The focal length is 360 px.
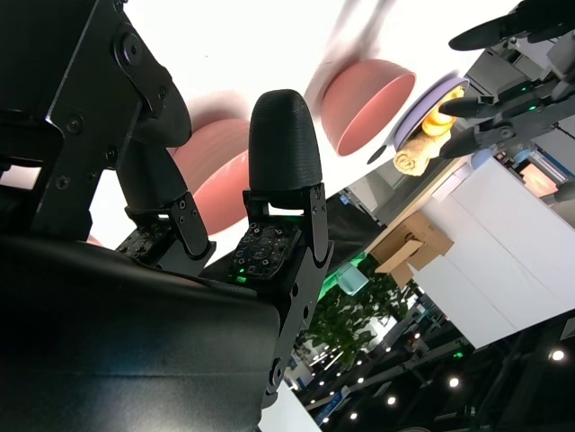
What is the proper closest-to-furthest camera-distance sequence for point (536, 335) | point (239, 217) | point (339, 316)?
1. point (239, 217)
2. point (536, 335)
3. point (339, 316)

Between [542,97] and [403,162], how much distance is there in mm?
457

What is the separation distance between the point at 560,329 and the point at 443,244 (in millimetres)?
1860

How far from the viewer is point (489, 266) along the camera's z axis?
2.09 metres

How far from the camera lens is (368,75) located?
0.38 metres

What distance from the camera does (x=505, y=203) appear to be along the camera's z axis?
72.64 inches

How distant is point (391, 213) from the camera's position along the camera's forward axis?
6.438 ft

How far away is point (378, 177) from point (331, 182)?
1.38 metres

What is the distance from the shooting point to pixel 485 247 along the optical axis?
204.5cm

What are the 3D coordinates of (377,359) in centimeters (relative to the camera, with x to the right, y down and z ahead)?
(106.7, 171.3, 428.8)

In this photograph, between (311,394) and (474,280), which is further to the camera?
(311,394)

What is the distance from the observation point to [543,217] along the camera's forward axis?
5.712ft

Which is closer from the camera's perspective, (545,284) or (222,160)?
(222,160)

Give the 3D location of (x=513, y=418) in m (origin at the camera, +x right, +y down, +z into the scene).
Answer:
(1.737, 1.550, 2.720)

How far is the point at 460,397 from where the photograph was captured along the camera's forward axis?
3394 mm

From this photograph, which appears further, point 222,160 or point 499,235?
point 499,235

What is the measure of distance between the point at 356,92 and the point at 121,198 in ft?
0.85

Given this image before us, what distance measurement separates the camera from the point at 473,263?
2.16 metres

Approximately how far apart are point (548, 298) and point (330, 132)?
6.906 ft

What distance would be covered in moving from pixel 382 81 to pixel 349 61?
0.06 metres

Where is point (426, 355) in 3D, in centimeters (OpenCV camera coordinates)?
(157.9, 159.1, 407.6)

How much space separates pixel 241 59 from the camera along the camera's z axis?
0.28 metres

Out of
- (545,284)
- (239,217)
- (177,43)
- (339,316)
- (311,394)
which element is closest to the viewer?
(177,43)
